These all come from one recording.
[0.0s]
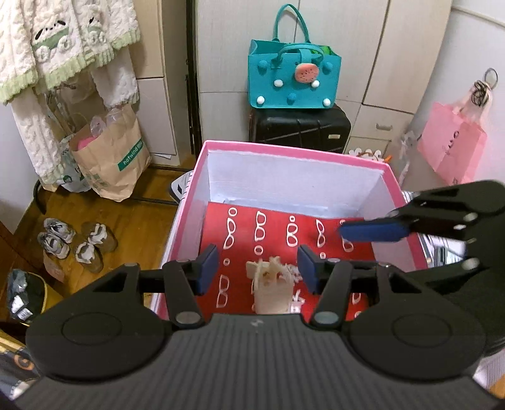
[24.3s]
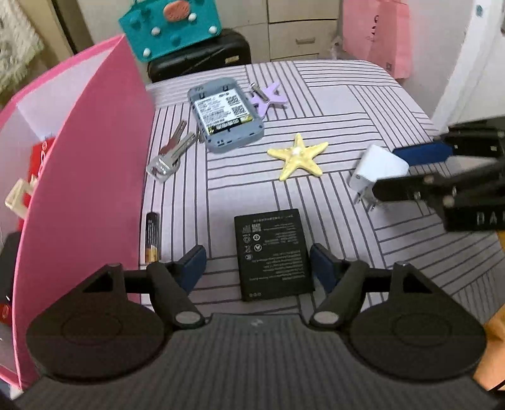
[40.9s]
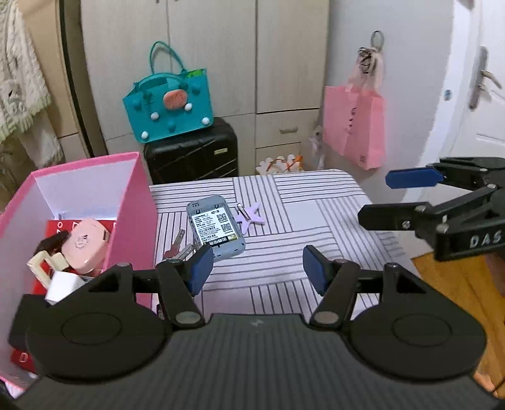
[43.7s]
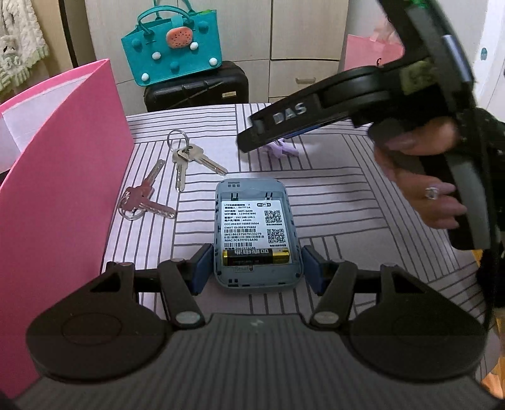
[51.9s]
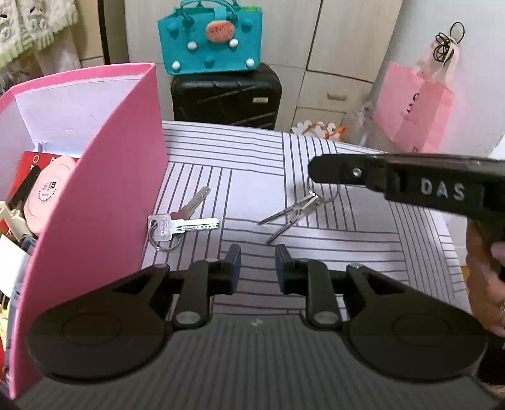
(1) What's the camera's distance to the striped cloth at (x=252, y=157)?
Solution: 0.257 metres, roughly.
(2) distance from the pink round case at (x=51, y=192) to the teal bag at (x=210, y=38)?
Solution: Looks like 0.583 metres.
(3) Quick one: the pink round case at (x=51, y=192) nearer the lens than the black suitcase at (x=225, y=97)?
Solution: yes
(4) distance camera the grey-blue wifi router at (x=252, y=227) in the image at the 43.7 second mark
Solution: Maybe 0.162 metres.
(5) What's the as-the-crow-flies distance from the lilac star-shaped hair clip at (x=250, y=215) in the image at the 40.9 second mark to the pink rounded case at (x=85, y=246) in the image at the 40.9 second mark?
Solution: approx 0.233 metres
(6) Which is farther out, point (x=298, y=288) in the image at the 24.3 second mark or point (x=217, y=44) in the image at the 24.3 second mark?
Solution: My answer is point (x=217, y=44) in the image at the 24.3 second mark.
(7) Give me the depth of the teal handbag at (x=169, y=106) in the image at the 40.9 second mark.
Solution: Depth: 0.700 metres.
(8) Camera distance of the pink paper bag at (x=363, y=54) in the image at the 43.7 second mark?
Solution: 0.657 metres, roughly.
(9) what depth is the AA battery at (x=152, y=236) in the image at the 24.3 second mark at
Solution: It's 0.169 metres away.
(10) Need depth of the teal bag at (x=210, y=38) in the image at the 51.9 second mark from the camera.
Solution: Roughly 0.536 metres from the viewpoint.
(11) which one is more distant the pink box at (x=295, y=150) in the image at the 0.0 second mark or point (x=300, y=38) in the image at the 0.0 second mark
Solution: Looks like point (x=300, y=38) in the image at the 0.0 second mark.
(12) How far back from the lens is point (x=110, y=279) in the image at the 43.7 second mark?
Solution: The depth is 0.076 metres.
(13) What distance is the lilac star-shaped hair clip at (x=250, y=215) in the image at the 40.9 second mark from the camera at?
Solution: Estimated at 0.335 metres.
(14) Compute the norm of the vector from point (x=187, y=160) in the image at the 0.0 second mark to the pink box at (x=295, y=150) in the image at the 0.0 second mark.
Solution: I'd say 1.166 metres.
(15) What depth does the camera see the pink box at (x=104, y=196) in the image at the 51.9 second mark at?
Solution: Roughly 0.109 metres from the viewpoint.
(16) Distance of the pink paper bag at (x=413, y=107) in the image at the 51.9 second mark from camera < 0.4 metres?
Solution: no
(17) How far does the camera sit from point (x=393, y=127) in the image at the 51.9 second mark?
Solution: Depth: 0.698 metres.
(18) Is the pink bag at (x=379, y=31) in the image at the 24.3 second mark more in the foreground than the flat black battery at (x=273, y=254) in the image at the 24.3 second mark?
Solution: no
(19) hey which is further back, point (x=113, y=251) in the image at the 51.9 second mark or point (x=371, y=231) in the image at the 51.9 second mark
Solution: Point (x=371, y=231) in the image at the 51.9 second mark, by depth.
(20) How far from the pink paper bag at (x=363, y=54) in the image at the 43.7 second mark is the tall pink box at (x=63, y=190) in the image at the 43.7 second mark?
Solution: approx 0.886 metres
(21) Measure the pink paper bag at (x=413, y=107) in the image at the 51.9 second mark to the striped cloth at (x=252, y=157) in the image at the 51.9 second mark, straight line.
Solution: About 0.664 metres, straight-line.
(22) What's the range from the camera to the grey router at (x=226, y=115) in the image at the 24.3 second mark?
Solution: Approximately 0.230 metres.
